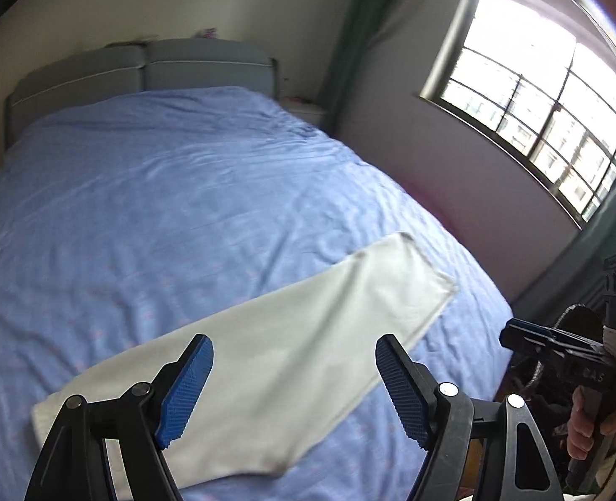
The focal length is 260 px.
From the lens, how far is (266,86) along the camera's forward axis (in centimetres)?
153.3

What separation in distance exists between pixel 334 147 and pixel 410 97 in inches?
38.53

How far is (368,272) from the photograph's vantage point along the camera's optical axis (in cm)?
59.2

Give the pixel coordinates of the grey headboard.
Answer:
(142,73)

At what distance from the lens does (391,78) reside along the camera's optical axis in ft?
5.257

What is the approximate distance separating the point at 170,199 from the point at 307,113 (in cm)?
175.7

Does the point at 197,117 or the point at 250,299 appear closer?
the point at 250,299

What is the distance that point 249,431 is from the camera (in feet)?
0.949

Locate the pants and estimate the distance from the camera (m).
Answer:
[255,363], 0.366 m

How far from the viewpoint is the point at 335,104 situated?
193.7cm

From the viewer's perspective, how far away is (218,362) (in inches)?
13.62

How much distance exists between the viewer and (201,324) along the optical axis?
382 mm

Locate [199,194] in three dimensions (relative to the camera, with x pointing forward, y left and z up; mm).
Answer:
(608, 275, 146)

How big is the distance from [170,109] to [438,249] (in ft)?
4.203

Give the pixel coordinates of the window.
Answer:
[528, 77]

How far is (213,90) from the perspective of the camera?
117.9 centimetres

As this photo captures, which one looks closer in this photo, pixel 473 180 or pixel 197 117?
pixel 197 117

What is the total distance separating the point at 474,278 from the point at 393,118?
1457mm

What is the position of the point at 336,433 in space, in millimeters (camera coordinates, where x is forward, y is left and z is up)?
(329, -49, -286)

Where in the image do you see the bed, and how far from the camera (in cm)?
[150,195], 55.5 cm

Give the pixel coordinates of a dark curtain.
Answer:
(339, 56)
